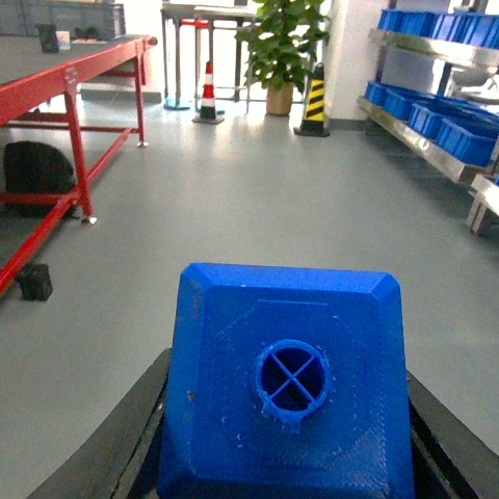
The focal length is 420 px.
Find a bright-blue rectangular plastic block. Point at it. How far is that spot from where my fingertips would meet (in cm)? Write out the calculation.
Where the fingertips would meet: pixel (279, 355), depth ≈ 10.0 cm
Bright-blue rectangular plastic block: pixel (287, 400), depth ≈ 7.1 cm
Ahead = object depth − fingertip depth = 7.1 − 10.0 = -2.9 cm
Right of the fingertips ≈ -0.1 cm
Down from the fingertips ≈ 0.1 cm
Straight-line distance = √(ahead² + right² + down²) = √((-2.9)² + (-0.1)² + 0.1²) = 2.9 cm
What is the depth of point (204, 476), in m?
0.067
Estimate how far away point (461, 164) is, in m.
2.392
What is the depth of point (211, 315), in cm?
7.3
